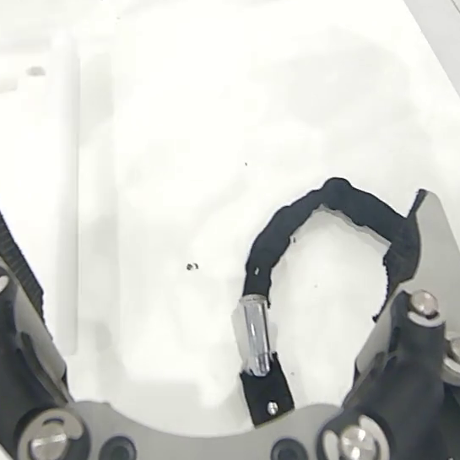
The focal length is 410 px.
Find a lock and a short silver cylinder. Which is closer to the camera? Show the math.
Lock: pixel (272, 240), depth ≈ 31.2 cm
Short silver cylinder: pixel (255, 329), depth ≈ 26.2 cm
Comparison: 26.2 < 31.2
Answer: short silver cylinder
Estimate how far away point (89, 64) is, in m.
0.43
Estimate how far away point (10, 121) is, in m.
0.36
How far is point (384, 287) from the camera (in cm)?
31.1
